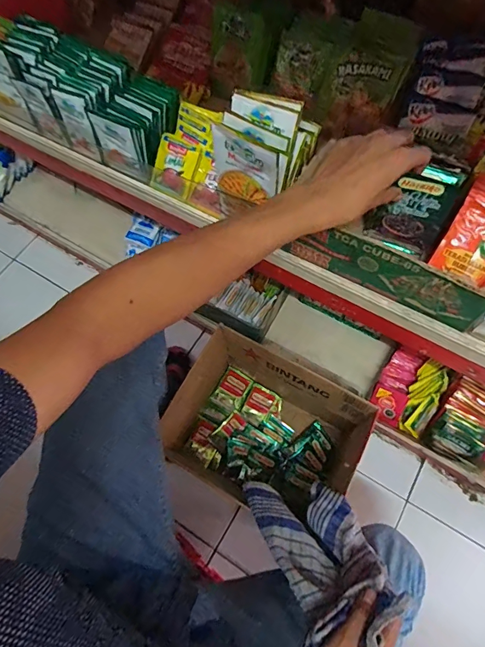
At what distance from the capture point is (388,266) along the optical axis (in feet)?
1.470

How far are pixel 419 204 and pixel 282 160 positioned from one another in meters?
0.181

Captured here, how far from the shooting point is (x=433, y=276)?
421 mm

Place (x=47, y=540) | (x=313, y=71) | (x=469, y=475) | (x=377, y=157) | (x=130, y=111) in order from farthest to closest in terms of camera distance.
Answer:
1. (x=469, y=475)
2. (x=313, y=71)
3. (x=130, y=111)
4. (x=47, y=540)
5. (x=377, y=157)

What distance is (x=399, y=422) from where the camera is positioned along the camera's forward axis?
2.679ft

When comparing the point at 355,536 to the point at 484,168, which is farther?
the point at 355,536

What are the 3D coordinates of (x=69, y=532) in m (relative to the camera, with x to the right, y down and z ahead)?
(-0.193, 0.232, 0.437)

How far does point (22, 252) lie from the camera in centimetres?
115.2

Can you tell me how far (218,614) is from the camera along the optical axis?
0.459 metres

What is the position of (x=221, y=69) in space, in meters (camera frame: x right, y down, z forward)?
(-0.033, -0.401, 0.621)

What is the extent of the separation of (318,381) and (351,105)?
451 millimetres

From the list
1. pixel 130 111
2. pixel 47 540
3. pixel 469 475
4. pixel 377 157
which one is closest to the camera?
pixel 377 157

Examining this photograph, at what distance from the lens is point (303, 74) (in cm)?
59.5

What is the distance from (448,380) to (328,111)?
0.580 meters

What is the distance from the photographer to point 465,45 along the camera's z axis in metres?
0.554

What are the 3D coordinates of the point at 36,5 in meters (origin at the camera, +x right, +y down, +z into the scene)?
(-0.379, -0.586, 0.724)

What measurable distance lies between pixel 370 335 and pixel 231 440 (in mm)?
404

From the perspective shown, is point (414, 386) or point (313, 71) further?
point (414, 386)

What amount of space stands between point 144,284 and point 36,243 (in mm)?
1003

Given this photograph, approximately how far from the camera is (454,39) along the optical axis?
560 mm

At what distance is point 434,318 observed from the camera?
1.542ft

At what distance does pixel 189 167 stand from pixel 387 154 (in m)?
0.279

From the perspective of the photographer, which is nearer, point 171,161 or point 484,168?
point 484,168
